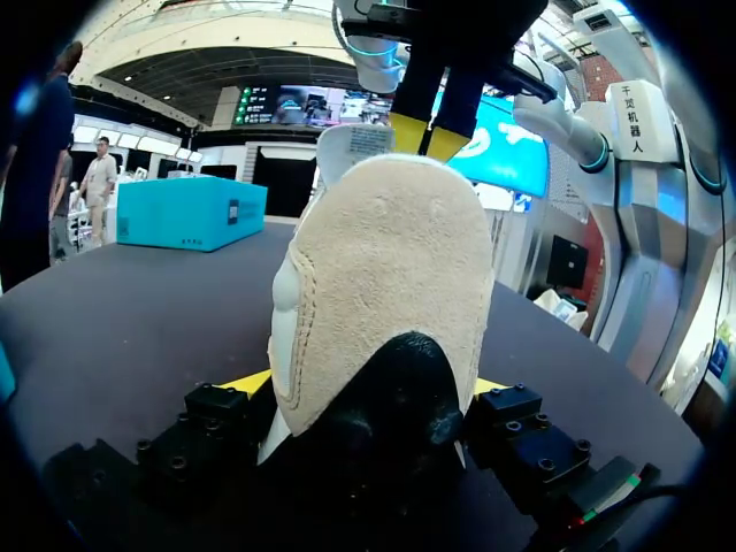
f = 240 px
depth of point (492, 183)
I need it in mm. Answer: Its depth is about 1256 mm.
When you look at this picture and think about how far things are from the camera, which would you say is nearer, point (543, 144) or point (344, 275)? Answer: point (344, 275)
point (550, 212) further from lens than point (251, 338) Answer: Yes
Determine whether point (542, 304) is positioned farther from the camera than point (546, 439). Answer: Yes
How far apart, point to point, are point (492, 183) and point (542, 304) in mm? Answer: The distance is about 823 mm.
